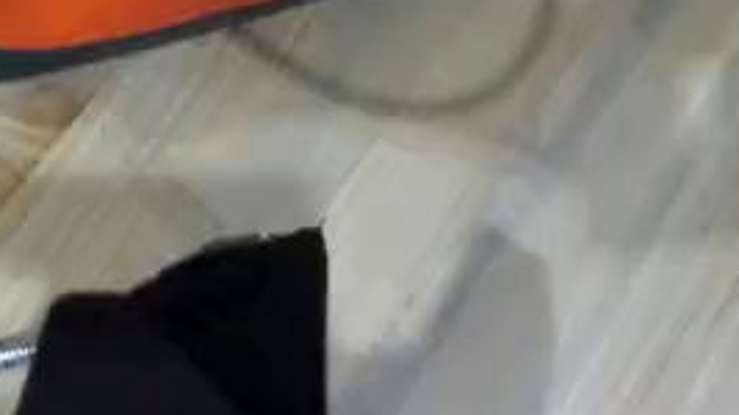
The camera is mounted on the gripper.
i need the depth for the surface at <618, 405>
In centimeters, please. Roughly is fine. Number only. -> 41
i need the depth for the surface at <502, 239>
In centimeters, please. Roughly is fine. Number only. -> 40
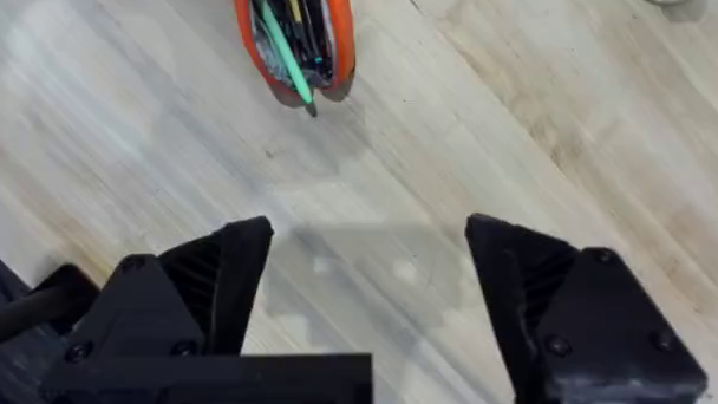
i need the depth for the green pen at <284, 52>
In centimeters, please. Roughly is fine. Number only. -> 37
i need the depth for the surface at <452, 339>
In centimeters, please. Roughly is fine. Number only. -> 44
